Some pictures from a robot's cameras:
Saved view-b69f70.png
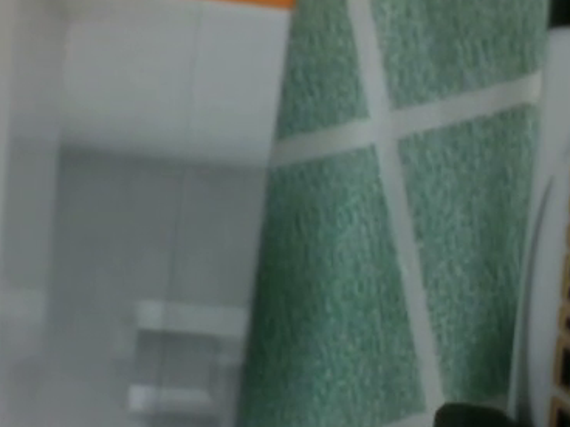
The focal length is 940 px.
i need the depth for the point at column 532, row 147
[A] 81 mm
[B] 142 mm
B
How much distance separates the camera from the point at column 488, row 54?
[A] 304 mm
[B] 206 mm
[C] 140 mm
C
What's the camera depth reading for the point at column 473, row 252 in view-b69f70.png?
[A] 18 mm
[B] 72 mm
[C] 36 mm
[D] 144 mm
D
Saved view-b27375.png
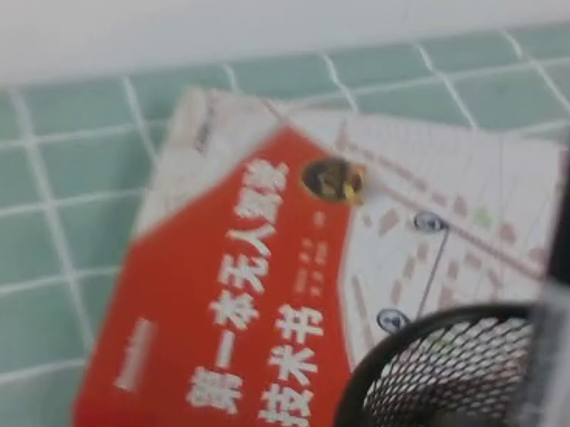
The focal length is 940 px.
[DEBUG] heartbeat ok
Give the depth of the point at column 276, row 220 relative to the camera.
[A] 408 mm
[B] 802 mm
A
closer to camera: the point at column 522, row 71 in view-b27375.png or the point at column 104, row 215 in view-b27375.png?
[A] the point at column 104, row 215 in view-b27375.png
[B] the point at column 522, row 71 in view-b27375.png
A
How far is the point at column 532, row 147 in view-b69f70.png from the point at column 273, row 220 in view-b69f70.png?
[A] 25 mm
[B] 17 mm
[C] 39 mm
C
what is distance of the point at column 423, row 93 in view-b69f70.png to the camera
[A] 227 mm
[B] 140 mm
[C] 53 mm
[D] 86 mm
B
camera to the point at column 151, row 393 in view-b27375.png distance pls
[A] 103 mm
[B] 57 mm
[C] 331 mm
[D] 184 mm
C
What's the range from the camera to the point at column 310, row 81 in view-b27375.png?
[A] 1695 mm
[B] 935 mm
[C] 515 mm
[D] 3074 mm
C
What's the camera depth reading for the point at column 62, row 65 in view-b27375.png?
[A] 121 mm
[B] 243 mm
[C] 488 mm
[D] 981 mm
C
